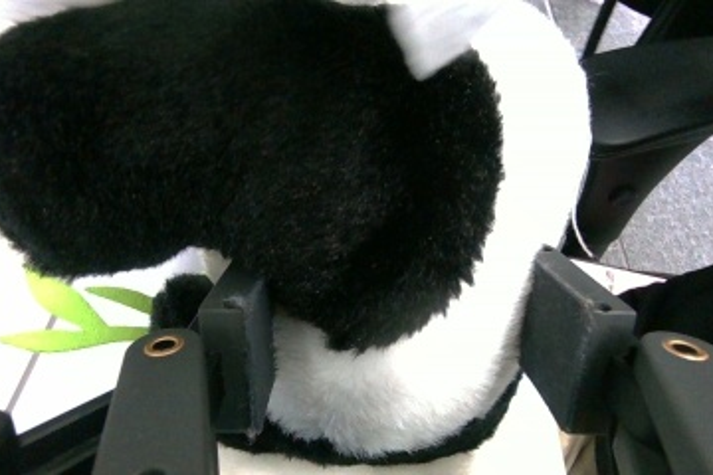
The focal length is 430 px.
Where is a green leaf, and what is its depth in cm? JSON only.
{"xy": [58, 297], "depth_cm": 25.6}
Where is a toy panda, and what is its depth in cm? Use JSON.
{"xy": [343, 143], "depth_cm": 7.1}
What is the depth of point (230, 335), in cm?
7.2
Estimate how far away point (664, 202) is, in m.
1.123
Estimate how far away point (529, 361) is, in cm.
8.9
